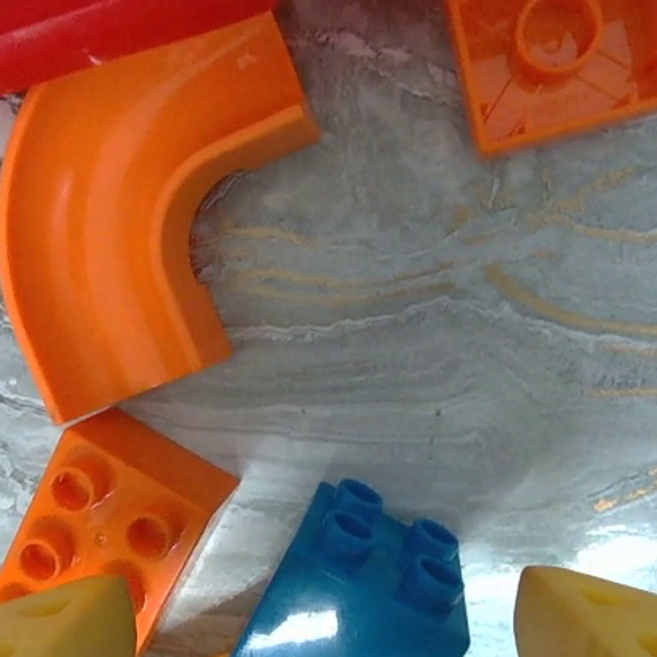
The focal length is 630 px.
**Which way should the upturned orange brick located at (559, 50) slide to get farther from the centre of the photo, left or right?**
Right

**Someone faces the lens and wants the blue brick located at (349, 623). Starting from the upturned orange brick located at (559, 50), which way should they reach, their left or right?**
Right

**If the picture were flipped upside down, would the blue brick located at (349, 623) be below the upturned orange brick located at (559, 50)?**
No

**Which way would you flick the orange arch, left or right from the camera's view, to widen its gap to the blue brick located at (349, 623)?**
Left

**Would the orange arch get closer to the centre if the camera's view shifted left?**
Yes

